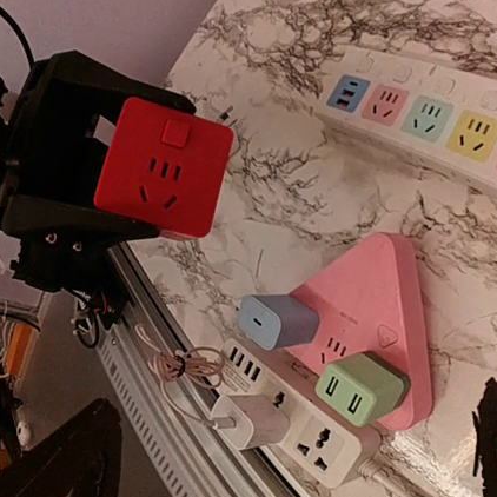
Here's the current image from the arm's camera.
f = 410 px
Which of the white plug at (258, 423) or the pink triangular socket block at (365, 298) leaves more empty space between itself and the top of the image? The white plug.
If the goal is to get the long white power strip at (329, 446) nearer the photo's vertical midline, should I tap its right or left side? Right.
Would the claim 'the pink triangular socket block at (365, 298) sits to the left of the white plug from the camera's view' be accurate? No.
If the pink triangular socket block at (365, 298) and the white plug were packed into a tray keeping their left-to-right order from the photo, which end would the white plug go in, left or right? Left.
Should a person facing the camera turn left to look at the long white power strip? Yes.
